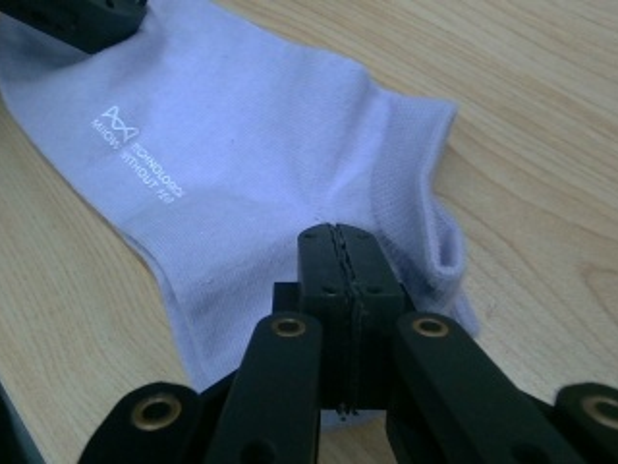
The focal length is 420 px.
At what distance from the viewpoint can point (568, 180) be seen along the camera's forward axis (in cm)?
11.9

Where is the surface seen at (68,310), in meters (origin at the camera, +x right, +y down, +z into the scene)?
(-0.071, 0.023, 0.121)

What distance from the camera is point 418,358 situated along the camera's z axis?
0.207ft

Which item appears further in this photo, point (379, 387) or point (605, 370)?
point (605, 370)

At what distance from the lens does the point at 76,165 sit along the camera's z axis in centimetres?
13.8

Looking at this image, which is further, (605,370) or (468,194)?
(468,194)

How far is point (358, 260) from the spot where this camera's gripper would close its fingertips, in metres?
0.03

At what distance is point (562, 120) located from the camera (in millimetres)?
127

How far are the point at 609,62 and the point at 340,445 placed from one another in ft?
0.45

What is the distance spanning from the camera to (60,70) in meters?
0.15

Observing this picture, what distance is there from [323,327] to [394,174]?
0.128ft

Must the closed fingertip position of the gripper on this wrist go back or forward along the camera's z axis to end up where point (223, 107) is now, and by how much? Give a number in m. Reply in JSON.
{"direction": "forward", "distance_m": 0.024}

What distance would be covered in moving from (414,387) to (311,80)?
0.306 feet

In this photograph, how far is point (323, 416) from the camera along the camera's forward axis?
0.09m

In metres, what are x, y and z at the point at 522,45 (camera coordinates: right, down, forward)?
(0.070, -0.061, 0.139)

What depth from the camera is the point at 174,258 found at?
0.11 meters

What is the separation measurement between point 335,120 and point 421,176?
1.03 inches

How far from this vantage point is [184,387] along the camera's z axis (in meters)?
0.06

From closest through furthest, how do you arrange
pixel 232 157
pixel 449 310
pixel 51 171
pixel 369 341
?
pixel 369 341, pixel 449 310, pixel 232 157, pixel 51 171

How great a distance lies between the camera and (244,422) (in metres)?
0.05

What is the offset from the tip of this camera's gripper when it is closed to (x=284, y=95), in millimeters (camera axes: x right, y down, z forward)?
(-13, -48, 16)

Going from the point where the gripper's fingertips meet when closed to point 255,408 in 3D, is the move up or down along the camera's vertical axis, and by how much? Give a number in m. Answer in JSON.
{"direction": "down", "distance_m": 0.016}

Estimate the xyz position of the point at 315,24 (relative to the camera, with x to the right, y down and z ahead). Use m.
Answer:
(0.002, -0.076, 0.153)

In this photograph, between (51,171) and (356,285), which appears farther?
(51,171)

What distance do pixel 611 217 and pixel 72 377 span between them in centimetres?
15.2

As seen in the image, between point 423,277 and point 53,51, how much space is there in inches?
6.18

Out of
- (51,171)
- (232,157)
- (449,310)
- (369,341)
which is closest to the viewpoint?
(369,341)
